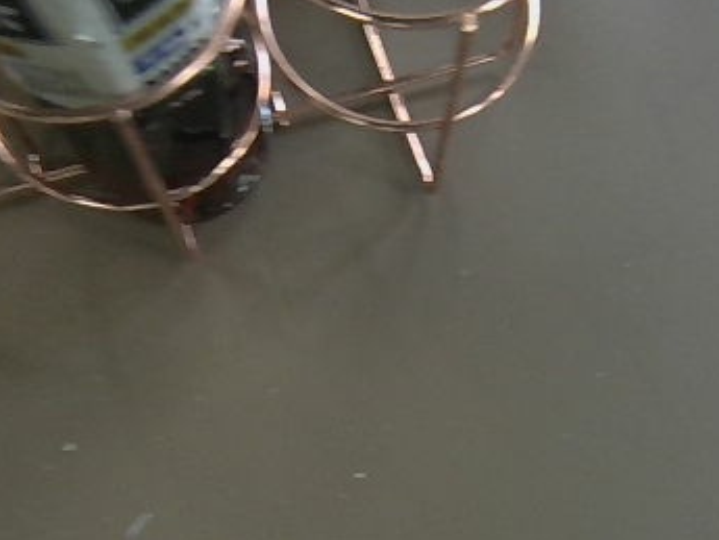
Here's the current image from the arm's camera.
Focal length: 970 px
**Is the camera more than 20 centimetres away from the spot at pixel <707, 128>?**
yes

**Give me the range from the camera to the spot at pixel <115, 57>. Spell it out.**
twenty-two centimetres

**Less than 15 centimetres between the lens and the spot at pixel <451, 478>?**
no

**Camera-to-spot at pixel <167, 503> range? Spell it out.**
thirty-two centimetres

**Distance, the spot at pixel <430, 438> to the spot at pixel <351, 532>? Spell it out.**
four centimetres

**In this image, is the spot at pixel <430, 438> over 10 centimetres away from the camera?**
yes

